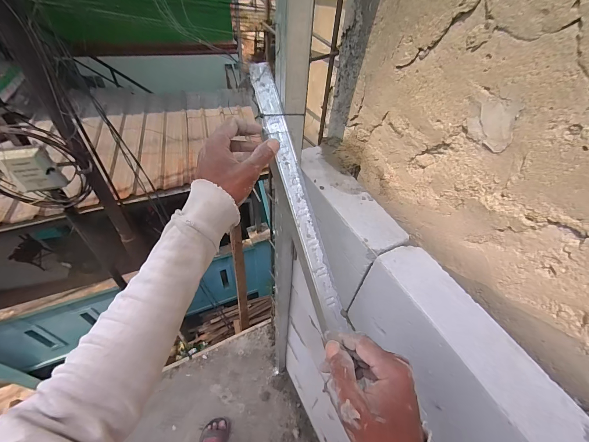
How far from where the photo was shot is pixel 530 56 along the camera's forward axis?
0.858ft

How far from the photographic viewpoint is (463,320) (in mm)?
327

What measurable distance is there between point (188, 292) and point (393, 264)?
26.7 cm

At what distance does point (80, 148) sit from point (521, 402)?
2.649 metres

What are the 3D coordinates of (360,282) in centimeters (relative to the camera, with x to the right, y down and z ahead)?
(10.6, 9.8, 44.4)

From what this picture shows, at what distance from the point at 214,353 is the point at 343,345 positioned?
54.08 inches

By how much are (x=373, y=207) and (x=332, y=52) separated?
0.262 metres

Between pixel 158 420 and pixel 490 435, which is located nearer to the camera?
pixel 490 435

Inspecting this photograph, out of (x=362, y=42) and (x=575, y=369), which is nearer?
(x=575, y=369)

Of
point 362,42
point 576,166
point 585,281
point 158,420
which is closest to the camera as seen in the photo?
point 576,166

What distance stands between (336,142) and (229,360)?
1.318 meters

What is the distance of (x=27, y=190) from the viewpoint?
82.84 inches

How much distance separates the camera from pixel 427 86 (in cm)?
36.4

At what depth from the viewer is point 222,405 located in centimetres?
130.7

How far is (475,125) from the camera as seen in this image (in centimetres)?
32.7

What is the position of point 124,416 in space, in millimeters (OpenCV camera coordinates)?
(-172, 198, 280)

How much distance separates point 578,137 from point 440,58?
17.0 cm

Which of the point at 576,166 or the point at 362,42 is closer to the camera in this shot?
the point at 576,166

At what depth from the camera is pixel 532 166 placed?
0.287m

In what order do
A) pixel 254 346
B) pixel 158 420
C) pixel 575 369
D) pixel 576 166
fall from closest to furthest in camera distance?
pixel 576 166 < pixel 575 369 < pixel 158 420 < pixel 254 346

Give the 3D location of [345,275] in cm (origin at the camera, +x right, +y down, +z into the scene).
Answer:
(8.6, 9.3, 47.0)

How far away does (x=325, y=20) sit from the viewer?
49.6 centimetres

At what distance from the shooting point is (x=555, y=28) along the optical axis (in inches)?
9.48
